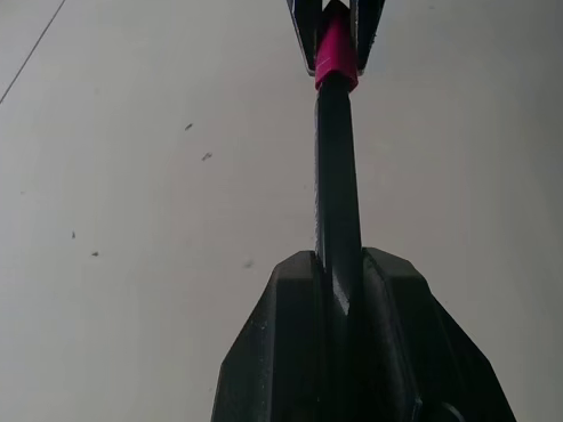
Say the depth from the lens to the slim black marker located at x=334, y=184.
9.7 centimetres.
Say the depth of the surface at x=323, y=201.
9.5 centimetres.
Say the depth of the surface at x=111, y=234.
20.8 centimetres.
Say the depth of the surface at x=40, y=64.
32.6 centimetres.
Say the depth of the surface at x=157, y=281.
18.7 centimetres.
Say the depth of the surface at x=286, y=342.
6.3 centimetres.
